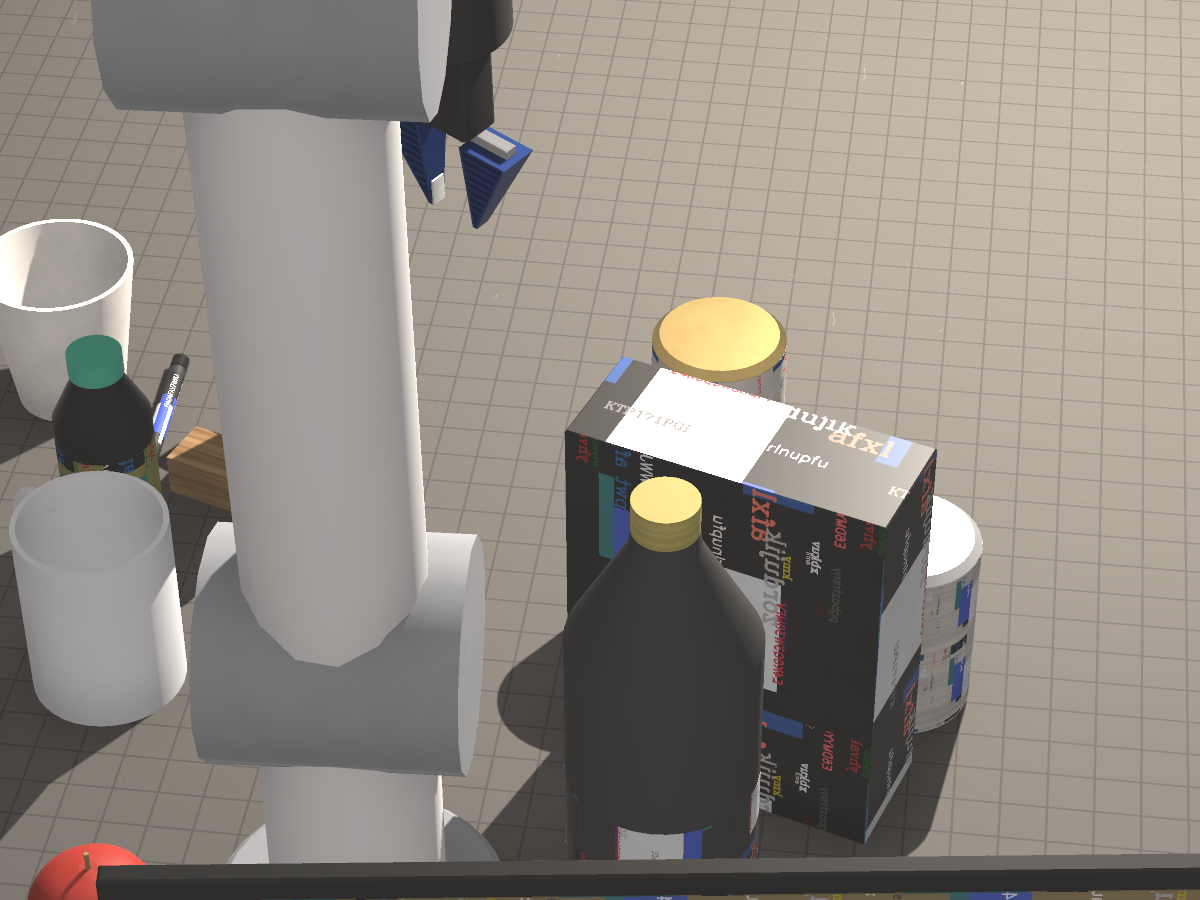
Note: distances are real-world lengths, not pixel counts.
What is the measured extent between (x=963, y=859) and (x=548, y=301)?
3.231ft

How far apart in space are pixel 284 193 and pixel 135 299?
0.775 m

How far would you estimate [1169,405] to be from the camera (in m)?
1.891

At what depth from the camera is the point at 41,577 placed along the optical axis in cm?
163.0

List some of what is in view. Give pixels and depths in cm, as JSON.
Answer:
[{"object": "cup", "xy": [56, 281], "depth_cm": 189.9}, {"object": "box", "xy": [796, 557], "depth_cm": 152.3}]

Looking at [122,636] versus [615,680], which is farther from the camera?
[122,636]

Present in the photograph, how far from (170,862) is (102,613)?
0.131 m

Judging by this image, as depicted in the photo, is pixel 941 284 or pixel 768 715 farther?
pixel 941 284

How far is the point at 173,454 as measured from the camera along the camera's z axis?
71.68 inches

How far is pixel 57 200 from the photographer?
2054 mm

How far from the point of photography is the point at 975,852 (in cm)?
161.8

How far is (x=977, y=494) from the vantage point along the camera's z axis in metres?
1.830

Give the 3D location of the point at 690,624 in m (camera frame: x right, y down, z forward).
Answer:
(0.038, 0.074, 1.361)

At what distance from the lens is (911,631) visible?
1.586 metres

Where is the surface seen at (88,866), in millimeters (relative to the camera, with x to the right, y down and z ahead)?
(-242, 197, 1528)

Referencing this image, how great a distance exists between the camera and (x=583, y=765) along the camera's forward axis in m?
1.415

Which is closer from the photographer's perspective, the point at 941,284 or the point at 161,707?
the point at 161,707

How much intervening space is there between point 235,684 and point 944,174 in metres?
0.822
